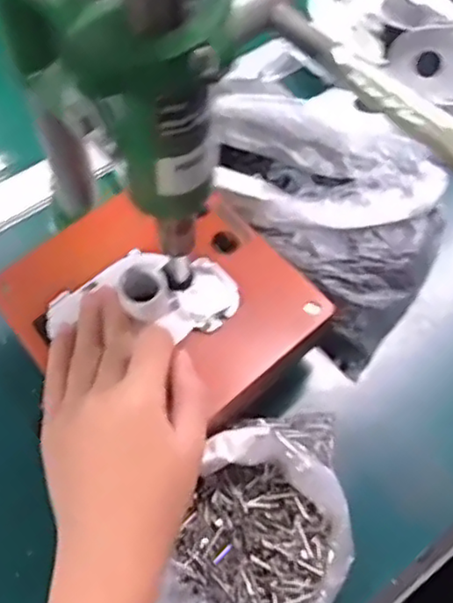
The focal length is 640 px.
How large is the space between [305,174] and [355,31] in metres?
0.17

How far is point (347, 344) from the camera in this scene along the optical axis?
1.423ft

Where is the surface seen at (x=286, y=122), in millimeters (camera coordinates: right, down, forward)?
(47, -139, 488)

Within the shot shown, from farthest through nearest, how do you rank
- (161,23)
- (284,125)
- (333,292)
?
(284,125)
(333,292)
(161,23)

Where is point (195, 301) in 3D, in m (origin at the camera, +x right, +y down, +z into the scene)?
(-0.018, -0.001, 0.378)

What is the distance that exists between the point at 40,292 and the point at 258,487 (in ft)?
0.56

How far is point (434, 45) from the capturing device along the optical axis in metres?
0.51

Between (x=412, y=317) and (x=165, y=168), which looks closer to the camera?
(x=165, y=168)

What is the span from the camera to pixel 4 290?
1.262 ft

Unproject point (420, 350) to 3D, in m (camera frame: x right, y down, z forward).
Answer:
(0.133, 0.032, 0.464)

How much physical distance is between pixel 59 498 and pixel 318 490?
140 mm

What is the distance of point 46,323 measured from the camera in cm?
37.4

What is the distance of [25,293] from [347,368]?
0.701 ft

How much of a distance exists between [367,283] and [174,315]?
0.14m

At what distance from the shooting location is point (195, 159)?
26.2cm

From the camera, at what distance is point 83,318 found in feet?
1.21

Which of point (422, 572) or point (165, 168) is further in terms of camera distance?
point (422, 572)

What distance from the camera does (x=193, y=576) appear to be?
14.36 inches

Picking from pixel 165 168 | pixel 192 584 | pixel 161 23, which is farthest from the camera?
pixel 192 584

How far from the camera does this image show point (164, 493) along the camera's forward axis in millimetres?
315

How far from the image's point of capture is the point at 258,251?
39.9cm

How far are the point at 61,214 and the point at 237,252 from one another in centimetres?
13.3
